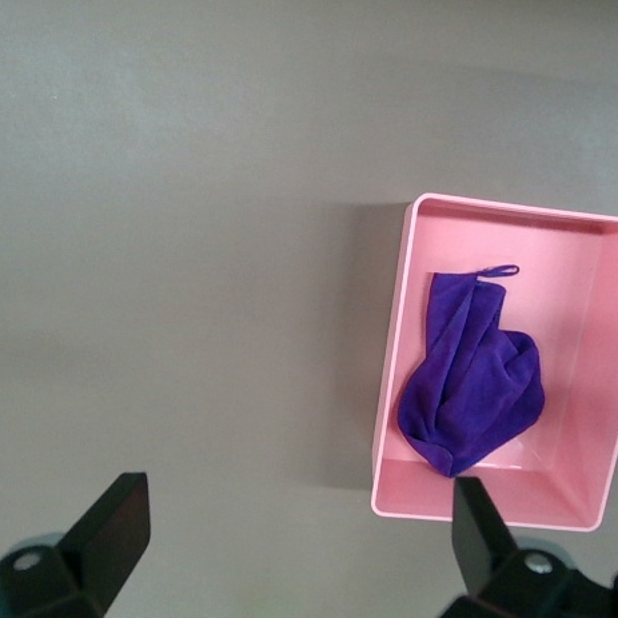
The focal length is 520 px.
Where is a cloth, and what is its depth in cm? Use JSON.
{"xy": [473, 397], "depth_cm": 57.5}
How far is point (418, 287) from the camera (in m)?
0.569
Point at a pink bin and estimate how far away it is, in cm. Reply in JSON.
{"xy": [582, 296], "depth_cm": 57.5}
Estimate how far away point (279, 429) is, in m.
0.598
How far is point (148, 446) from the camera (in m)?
0.598
